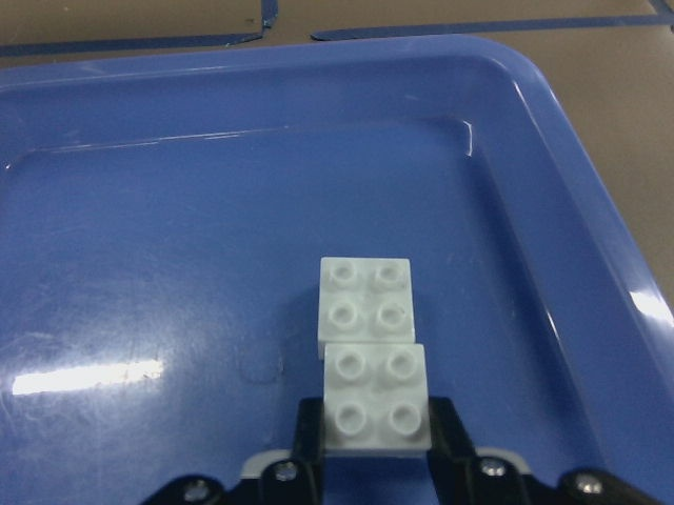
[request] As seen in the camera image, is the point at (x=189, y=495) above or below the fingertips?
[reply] below
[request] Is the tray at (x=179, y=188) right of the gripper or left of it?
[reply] left
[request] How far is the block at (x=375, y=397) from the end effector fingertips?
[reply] about 2.0 cm
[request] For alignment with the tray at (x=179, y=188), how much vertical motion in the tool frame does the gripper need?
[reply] up: 7.9 cm
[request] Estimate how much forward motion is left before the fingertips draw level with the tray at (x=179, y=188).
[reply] about 6.6 cm
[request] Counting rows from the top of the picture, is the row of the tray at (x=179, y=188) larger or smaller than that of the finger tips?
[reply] smaller
